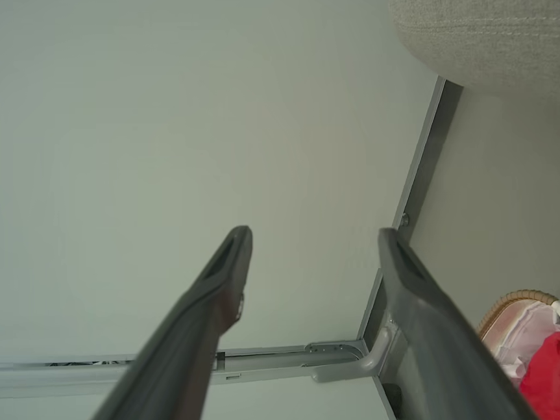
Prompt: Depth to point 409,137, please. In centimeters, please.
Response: Estimated at 66.6 centimeters.

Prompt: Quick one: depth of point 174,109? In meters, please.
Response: 0.594 meters or so.

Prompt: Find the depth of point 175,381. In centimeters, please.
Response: About 6.4 centimeters from the camera.

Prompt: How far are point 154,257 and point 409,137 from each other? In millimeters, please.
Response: Somewhere around 620 millimeters.

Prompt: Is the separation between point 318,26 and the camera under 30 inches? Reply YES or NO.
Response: YES.

